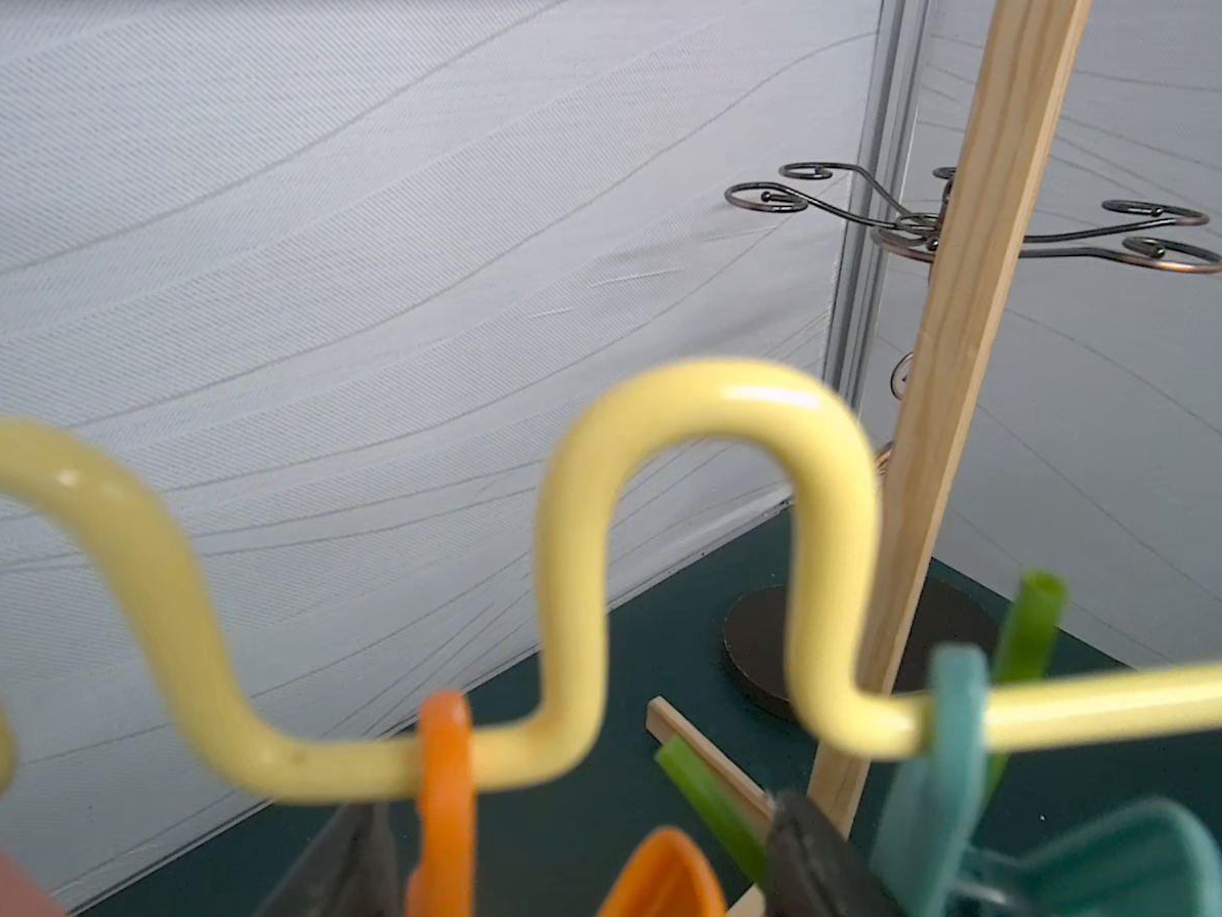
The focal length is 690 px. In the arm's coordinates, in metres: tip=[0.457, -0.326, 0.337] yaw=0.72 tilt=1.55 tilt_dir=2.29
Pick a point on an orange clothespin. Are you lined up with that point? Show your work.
Orange clothespin: at (446, 834)
Spot straight below the gripper: (584, 830)
Gap right in the image ≈ -0.016 m
Gap up in the image ≈ -0.010 m
Image right, in the arm's axes = (cos(yaw), sin(yaw)) = (cos(0.72), sin(0.72)) = (0.752, 0.659)
Image up, in the arm's axes = (-sin(yaw), cos(yaw)) = (-0.659, 0.752)
Move = gap right × image right + gap up × image up = -0.016 × (0.752, 0.659) + (-0.010) × (-0.659, 0.752) = (-0.005, -0.018) m
Goal = tip + move = (0.457, -0.326) + (-0.005, -0.018) = (0.452, -0.344) m
Distance to move = √((-0.005)² + (-0.018)²) = 0.019 m
Lined up (within 0.02 m)? 0.019 < 0.02, so yes
